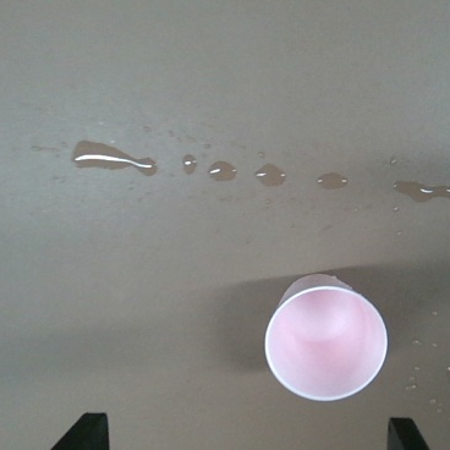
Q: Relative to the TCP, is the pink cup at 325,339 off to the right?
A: Yes
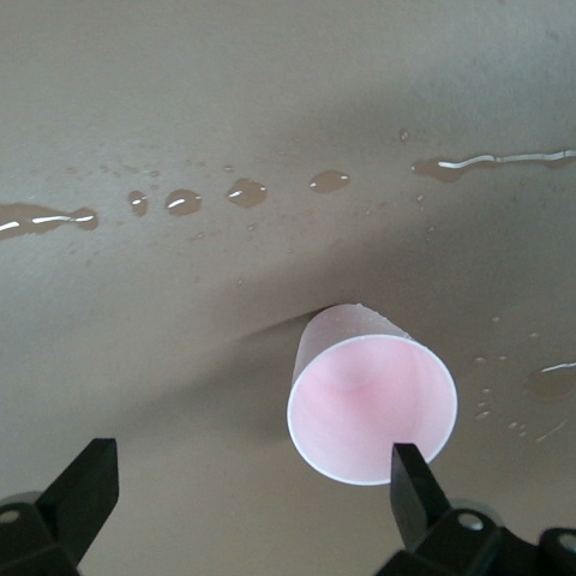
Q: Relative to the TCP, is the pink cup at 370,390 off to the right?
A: Yes
